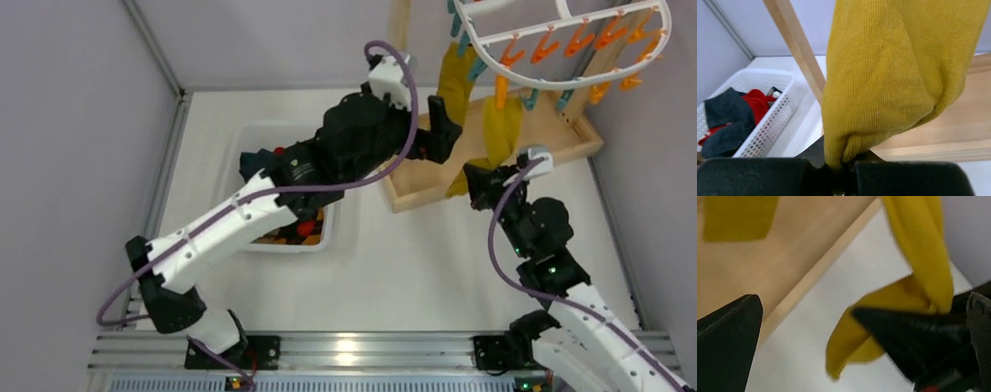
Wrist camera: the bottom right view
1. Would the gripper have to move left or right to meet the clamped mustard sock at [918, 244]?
right
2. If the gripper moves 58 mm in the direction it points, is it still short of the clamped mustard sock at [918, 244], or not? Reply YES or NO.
YES
